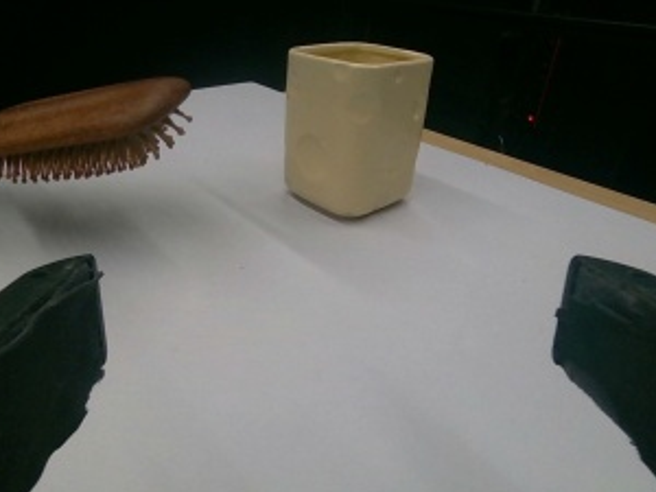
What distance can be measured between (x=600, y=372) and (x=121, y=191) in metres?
0.359

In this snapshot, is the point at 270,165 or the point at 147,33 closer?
the point at 270,165

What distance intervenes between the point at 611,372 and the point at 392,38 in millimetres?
1687

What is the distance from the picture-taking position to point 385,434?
19.8 centimetres

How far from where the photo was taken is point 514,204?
1.322ft

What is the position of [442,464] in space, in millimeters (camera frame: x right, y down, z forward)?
(44, 85, 189)

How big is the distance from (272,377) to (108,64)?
953mm

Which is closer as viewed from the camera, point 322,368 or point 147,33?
point 322,368

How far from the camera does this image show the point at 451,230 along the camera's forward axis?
355 millimetres

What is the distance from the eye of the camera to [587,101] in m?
1.678

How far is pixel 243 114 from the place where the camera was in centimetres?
56.2

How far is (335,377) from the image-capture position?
0.730 ft

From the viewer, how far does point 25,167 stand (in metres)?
0.275

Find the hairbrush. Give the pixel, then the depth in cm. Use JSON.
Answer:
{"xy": [73, 121], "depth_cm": 26.1}

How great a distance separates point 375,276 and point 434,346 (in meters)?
0.065

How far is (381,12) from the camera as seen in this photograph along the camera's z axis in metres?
1.402

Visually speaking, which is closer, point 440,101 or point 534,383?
point 534,383

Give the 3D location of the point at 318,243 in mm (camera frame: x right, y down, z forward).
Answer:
(-7, -2, 323)
